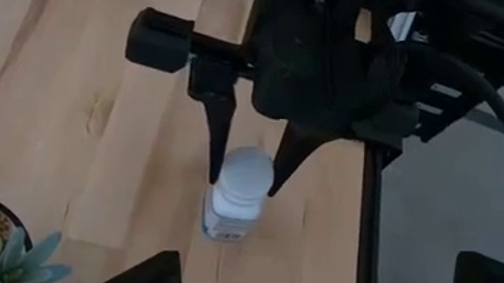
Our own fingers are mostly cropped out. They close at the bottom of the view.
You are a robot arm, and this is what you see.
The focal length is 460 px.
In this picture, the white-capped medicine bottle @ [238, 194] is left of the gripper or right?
Left.
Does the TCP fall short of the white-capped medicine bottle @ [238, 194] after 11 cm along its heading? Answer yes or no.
Yes.
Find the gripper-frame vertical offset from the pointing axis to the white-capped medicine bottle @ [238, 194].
Down 5.0 cm.
